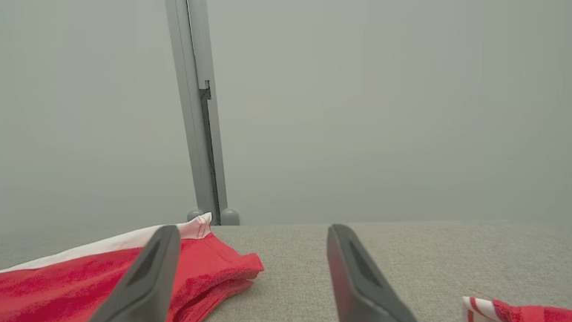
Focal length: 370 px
[INFO] distant one of the spot at pixel (512, 208), the spot at pixel (134, 5): the spot at pixel (512, 208)
[INFO] greater camera distance (the spot at pixel (235, 79), the spot at pixel (439, 311)): the spot at pixel (235, 79)
[INFO] the spot at pixel (227, 271) camera distance: 0.280 meters
[INFO] the spot at pixel (112, 172) camera range: 0.735 meters
[INFO] the spot at pixel (126, 53) camera depth: 0.665 meters
[INFO] distance between the spot at pixel (126, 53) and the spot at pixel (134, 5): 0.082 meters
